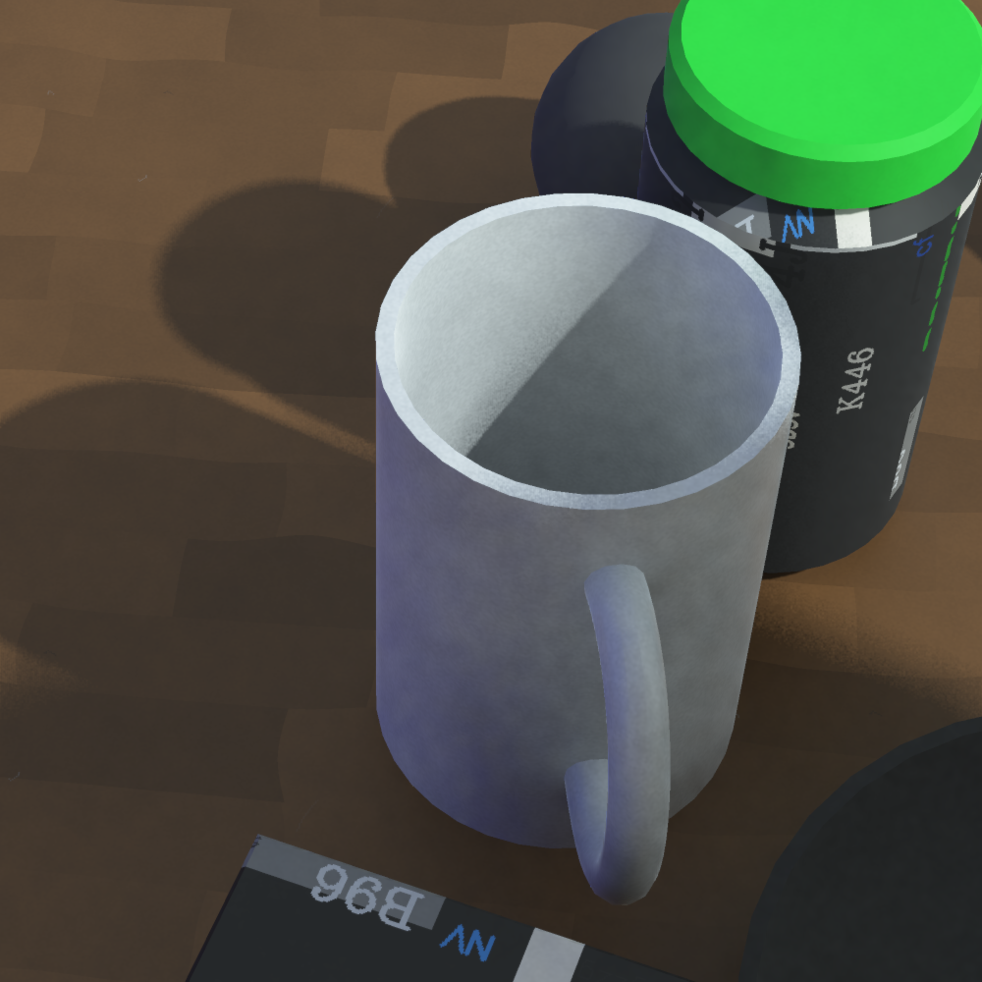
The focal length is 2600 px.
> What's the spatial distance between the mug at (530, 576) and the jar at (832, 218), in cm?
8.3 centimetres
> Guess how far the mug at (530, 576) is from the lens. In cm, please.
41.8 centimetres
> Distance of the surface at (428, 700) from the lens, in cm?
46.2 centimetres
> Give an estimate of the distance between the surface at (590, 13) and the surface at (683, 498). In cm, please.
25.2 centimetres
